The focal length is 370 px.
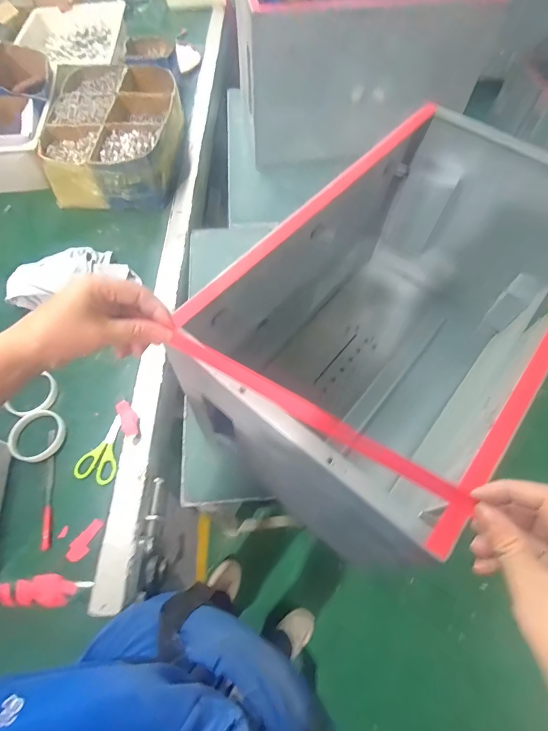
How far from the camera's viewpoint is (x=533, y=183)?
1.789 feet

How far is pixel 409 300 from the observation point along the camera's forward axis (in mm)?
837

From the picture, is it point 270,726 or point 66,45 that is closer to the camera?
point 270,726

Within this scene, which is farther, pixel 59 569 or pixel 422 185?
pixel 422 185

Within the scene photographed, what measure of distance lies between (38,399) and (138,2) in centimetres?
167.5

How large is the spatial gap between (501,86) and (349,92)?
1.838 meters

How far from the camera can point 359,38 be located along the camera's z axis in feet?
2.489

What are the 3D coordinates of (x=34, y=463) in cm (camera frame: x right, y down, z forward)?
(-38.2, 15.6, 58.5)

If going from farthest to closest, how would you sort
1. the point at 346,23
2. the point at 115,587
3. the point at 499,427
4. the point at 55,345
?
the point at 346,23 > the point at 115,587 > the point at 499,427 > the point at 55,345

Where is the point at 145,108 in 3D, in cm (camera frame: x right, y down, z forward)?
(-32.9, -65.7, 93.7)

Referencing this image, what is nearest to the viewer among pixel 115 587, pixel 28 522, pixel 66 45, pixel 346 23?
pixel 115 587

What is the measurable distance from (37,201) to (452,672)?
1.636 metres

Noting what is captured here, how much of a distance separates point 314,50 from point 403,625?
151.0cm

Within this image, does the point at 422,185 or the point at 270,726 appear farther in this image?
the point at 422,185

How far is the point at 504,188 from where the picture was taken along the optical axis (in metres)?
0.572

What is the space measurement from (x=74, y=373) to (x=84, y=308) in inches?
18.10

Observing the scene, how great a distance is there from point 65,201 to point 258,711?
3.273 feet

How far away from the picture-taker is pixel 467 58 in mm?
813

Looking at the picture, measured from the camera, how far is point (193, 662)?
1.199 feet

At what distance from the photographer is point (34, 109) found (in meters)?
0.852

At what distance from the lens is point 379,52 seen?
30.78 inches

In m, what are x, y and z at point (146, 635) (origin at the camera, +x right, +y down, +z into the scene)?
(-0.138, 0.293, 0.399)

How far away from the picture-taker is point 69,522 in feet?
1.782
